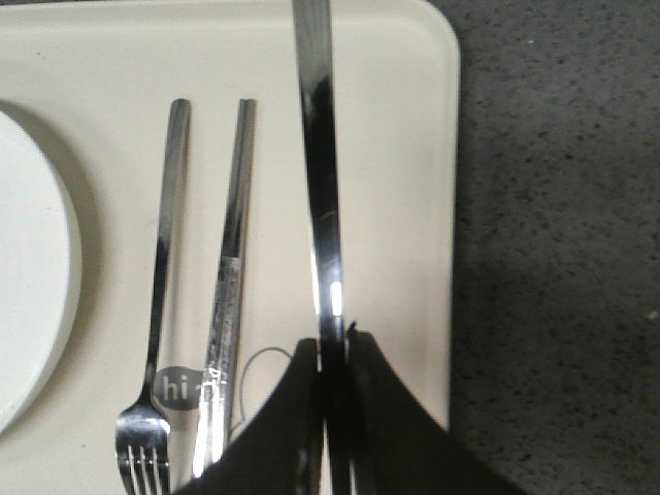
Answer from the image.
The distance from the spoon at [322, 206] to the chopsticks at [233, 268] is 0.14 m.
The distance from pixel [496, 90] to pixel [190, 287] is 0.16 m.
As for the spoon at [322, 206] and pixel [363, 86], the farther away is pixel [363, 86].
